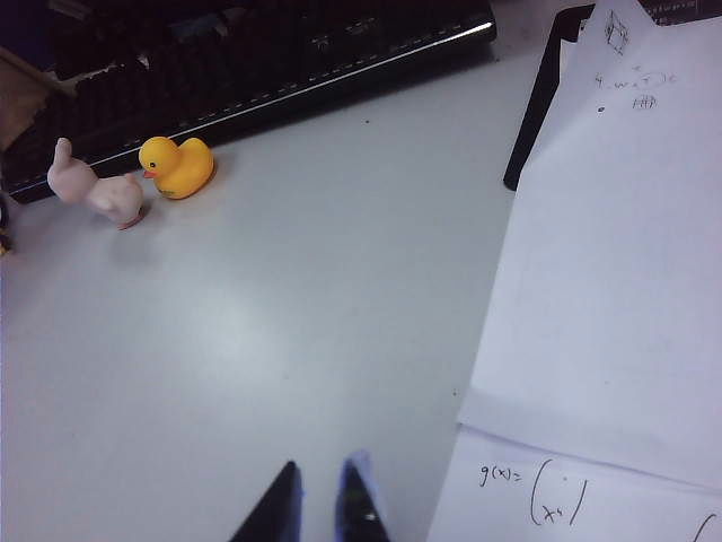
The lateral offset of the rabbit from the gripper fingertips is 18.5 centimetres left.
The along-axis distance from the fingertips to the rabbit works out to 26.8 centimetres.
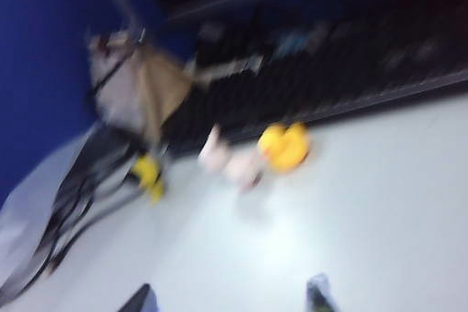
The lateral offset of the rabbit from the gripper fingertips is 3.7 centimetres left.
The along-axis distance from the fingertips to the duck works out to 27.8 centimetres.
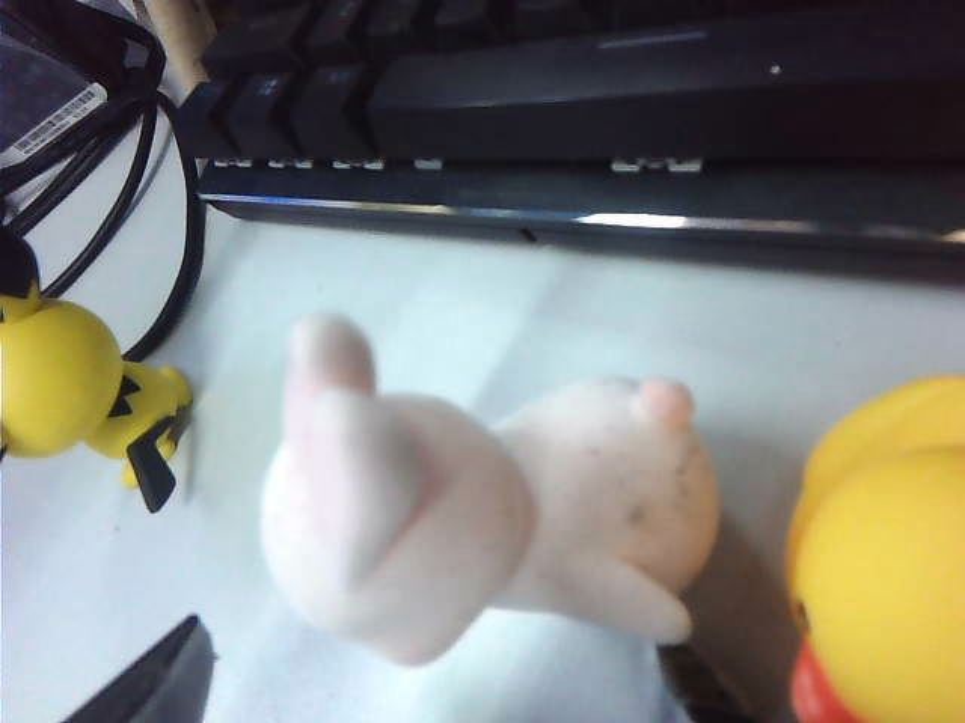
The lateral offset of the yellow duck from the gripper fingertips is 4.5 centimetres right.
